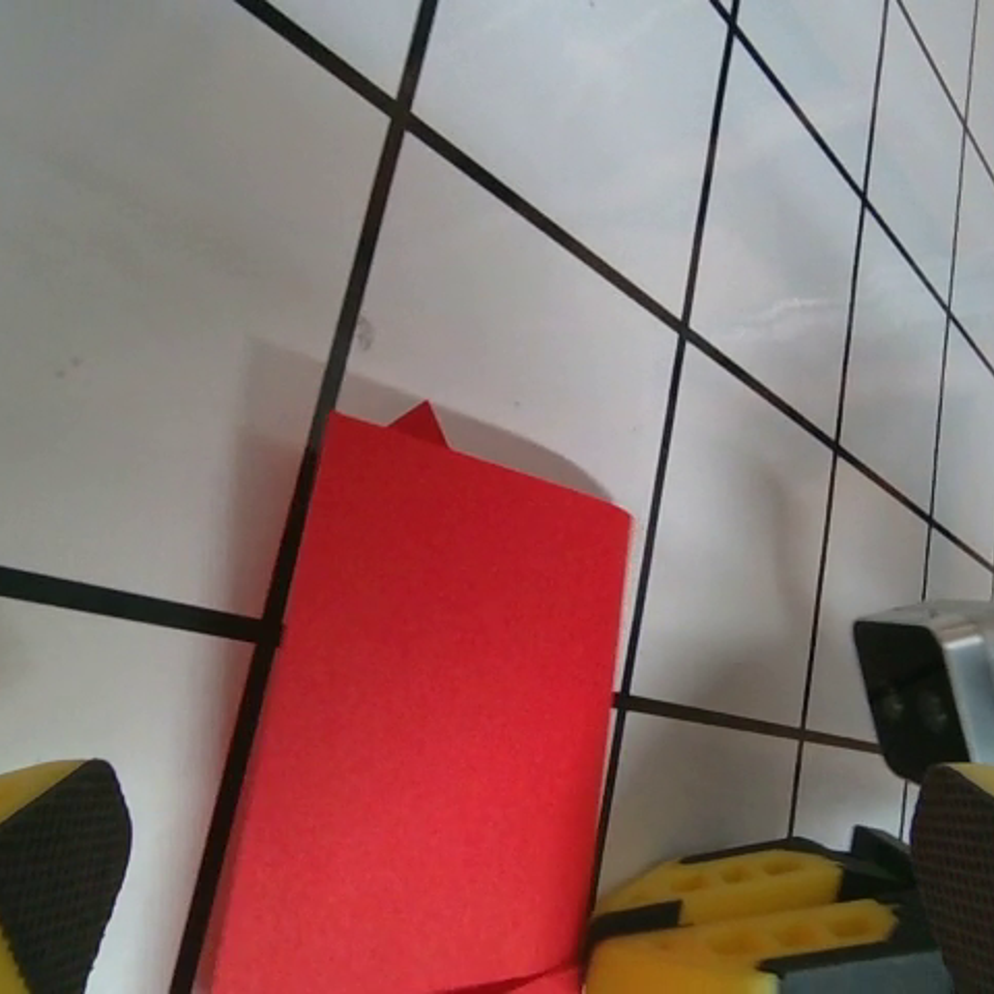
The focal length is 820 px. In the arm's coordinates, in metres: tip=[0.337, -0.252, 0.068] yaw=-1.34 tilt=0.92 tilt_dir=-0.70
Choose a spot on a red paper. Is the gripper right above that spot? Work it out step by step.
Red paper: at (413, 858)
Where the gripper would land: (276, 724)
Offset right in the image ≈ 0.026 m
Offset up in the image ≈ -0.028 m
Image right, in the arm's axes = (cos(yaw), sin(yaw)) = (cos(-1.34), sin(-1.34)) = (0.229, -0.973)
Image up, in the arm's axes = (-sin(yaw), cos(yaw)) = (0.973, 0.229)
Move = offset right * image right + offset up * image up = 0.026 * (0.229, -0.973) + (-0.028) * (0.973, 0.229) = (-0.021, -0.032) m
Target = tip + move = (0.337, -0.252) + (-0.021, -0.032) = (0.316, -0.284) m
Distance to move = sqrt((-0.021)^2 + (-0.032)^2) = 0.038 m
Lined up (within 0.02 m)? 0.038 >= 0.02, so no
